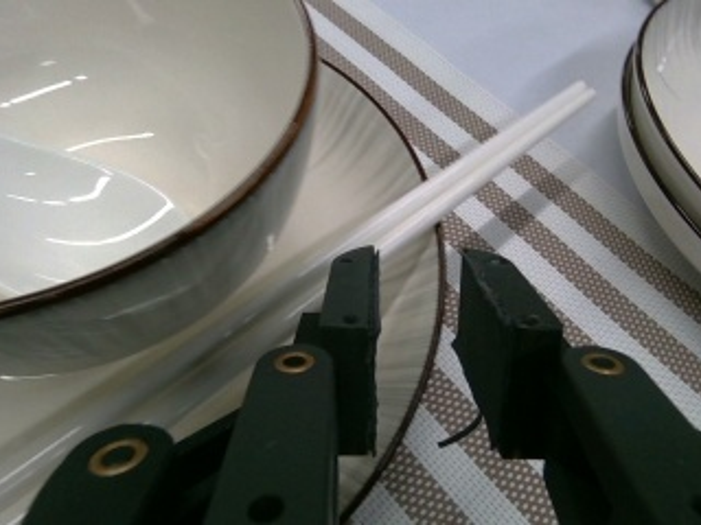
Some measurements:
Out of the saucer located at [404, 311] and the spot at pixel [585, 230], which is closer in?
The saucer located at [404, 311].
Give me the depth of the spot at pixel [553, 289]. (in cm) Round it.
About 15 centimetres.
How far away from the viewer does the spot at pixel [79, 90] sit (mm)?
About 144 millimetres.
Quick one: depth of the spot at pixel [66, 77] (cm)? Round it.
About 14 centimetres.
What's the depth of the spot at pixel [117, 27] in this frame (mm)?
About 137 millimetres.
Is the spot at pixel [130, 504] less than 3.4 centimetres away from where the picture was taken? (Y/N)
N.
